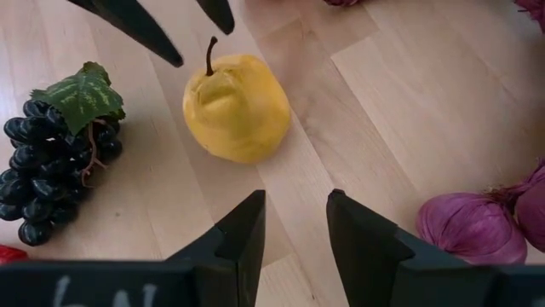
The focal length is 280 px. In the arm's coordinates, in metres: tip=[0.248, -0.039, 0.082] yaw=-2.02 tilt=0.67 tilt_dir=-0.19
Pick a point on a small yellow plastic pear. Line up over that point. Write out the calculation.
Small yellow plastic pear: pixel (236, 107)
Where the gripper would land: (311, 214)
Offset right in the picture ~ -0.041 m
Offset up in the picture ~ 0.061 m
Picture right, in the arm's axes = (cos(yaw), sin(yaw)) = (cos(-2.02), sin(-2.02)) = (-0.434, -0.901)
Picture up, in the arm's axes = (-sin(yaw), cos(yaw)) = (0.901, -0.434)
Move = offset right * picture right + offset up * picture up = -0.041 * (-0.434, -0.901) + 0.061 * (0.901, -0.434) = (0.073, 0.010) m
New position = tip + move = (0.248, -0.039) + (0.073, 0.010) = (0.321, -0.029) m
Distance to move = sqrt(0.073**2 + 0.010**2) = 0.074 m
Lined up already (within 0.02 m)? 0.074 >= 0.02, so no
